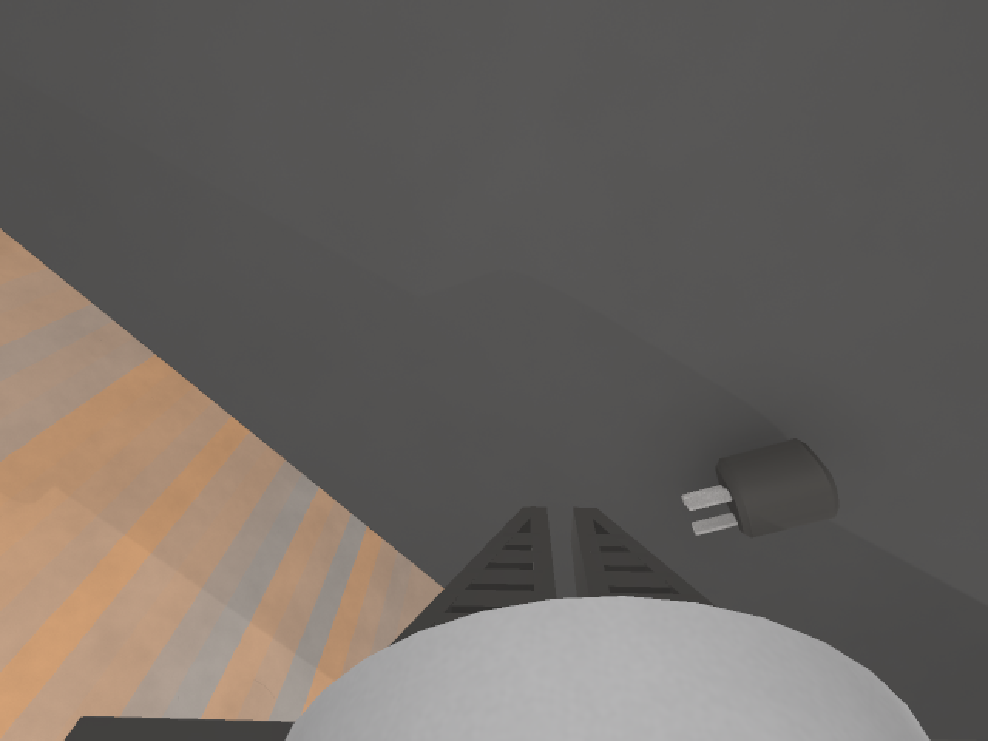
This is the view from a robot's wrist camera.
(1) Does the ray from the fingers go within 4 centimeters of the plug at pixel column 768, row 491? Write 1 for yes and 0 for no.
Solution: 0
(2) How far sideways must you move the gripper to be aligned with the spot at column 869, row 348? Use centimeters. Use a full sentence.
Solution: Measured sideways from the fingers, the position of the spot at column 869, row 348 is 13 centimeters to the right.
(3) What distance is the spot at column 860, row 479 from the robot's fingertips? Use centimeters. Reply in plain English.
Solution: Straight-line range from the fingertips to the spot at column 860, row 479: 21 centimeters.
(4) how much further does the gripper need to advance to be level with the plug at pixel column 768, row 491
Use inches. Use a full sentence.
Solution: Projected onto the approach axis, the distance from the fingertips to the plug at pixel column 768, row 491 comes to 4 inches.
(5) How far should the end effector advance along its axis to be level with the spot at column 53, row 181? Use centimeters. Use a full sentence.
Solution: Counting only the direction the gripper points, the spot at column 53, row 181 is ahead of the jaw tips by 13 centimeters.
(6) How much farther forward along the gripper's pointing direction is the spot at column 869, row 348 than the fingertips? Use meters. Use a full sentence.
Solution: Depth-wise, along the approach, the spot at column 869, row 348 lies in front of the fingers by 0.13 meters.
